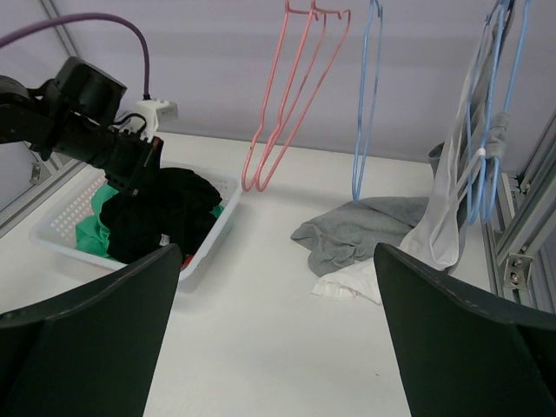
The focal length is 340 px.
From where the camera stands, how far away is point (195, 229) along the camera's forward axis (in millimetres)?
589

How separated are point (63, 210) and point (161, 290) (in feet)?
2.162

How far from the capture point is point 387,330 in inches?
21.23

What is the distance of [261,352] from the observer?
52.7 cm

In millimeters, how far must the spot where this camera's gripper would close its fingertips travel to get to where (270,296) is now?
465

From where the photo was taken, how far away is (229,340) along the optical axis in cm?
54.6

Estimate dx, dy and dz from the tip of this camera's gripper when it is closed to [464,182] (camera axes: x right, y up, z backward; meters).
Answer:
(0.193, 0.049, -0.198)

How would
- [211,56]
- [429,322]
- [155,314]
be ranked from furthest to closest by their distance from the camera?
[211,56]
[155,314]
[429,322]

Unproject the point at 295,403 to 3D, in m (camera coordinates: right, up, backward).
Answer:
(0.023, -0.268, -0.473)

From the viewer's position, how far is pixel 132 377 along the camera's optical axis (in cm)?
10.4

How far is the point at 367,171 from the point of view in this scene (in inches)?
32.01

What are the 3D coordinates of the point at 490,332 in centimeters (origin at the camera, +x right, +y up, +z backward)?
(4.3, -2.4, -6.9)

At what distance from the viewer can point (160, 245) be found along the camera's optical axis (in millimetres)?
565

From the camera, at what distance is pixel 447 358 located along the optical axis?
0.087 metres

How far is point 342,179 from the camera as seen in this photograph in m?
0.800

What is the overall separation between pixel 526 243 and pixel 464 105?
22.9cm

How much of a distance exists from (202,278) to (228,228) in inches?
4.78

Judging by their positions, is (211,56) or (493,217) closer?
(493,217)

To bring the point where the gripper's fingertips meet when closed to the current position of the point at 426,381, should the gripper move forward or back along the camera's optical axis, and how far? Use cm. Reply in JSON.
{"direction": "back", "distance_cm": 4.9}

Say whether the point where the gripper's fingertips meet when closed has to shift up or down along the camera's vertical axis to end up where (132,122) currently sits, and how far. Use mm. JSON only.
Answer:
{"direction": "up", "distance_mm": 152}

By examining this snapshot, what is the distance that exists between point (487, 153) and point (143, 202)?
0.495 m

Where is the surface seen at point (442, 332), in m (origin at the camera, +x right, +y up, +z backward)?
(0.044, -0.032, -0.090)

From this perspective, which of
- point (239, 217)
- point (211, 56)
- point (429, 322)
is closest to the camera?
point (429, 322)

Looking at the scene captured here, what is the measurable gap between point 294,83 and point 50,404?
0.817 meters

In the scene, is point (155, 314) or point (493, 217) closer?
point (155, 314)

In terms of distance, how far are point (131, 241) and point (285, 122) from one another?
497 millimetres

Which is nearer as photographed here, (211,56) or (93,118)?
(93,118)
